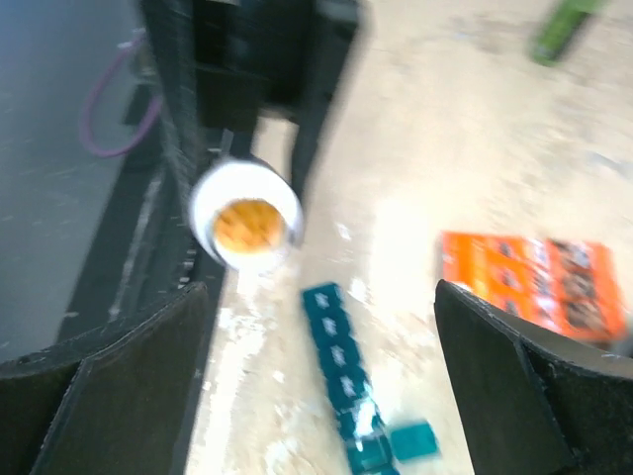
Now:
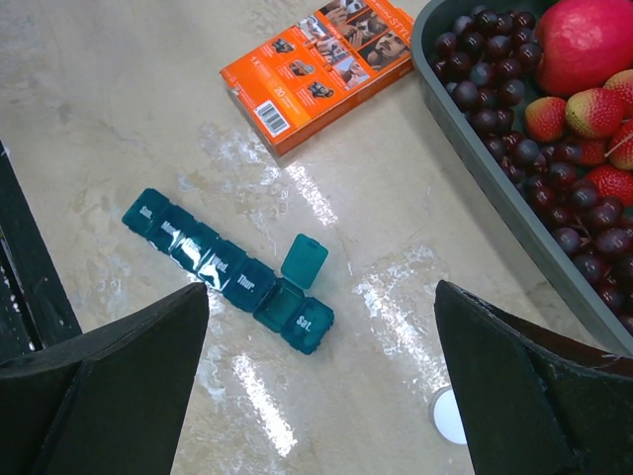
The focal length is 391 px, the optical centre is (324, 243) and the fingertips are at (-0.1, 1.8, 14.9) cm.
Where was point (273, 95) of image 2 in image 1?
[473, 283]
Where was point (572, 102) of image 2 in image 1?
out of view
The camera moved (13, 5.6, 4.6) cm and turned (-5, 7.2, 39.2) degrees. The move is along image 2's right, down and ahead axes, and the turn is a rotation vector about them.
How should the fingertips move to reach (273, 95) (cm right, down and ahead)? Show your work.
Same point in image 1: (473, 283)
Lens distortion: small
Without the rotation = (473, 283) rotated by (5, -7.2, -39.2) degrees = (404, 167)
Parallax in x = 404 - 273 = 131 px
Pixels from centre = 404 - 324 = 80 px
Depth = (focal length · move right - pixels from centre · move ahead) / parallax = (391 · 13 - 80 · 4.6) / 131 = (5083 - 368) / 131 = 4715 / 131 = 36.0 cm
Right of the camera = (x - centre x) · depth / focal length = (273 - 324) · 36.0 / 391 = -4.7 cm
Down from the camera = (y - centre y) · depth / focal length = (95 - 243) · 36.0 / 391 = -13.6 cm
From the fingertips = (right, down, depth) - fingertips = (-4.7, -13.6, 36.0) - (-0.1, 1.8, 14.9) = (-4.6, -15.4, 21.1) cm
Between the fingers? no
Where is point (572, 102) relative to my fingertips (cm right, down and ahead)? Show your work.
Same point in image 1: out of view, so can't triangulate
Depth ≈ 28.8 cm
Right of the camera ≈ 18.6 cm
Down from the camera ≈ -10.6 cm
From the fingertips = (right, down, depth) - fingertips = (18.6, -10.6, 28.8) - (-0.1, 1.8, 14.9) = (18.7, -12.4, 13.9) cm
Between the fingers? no
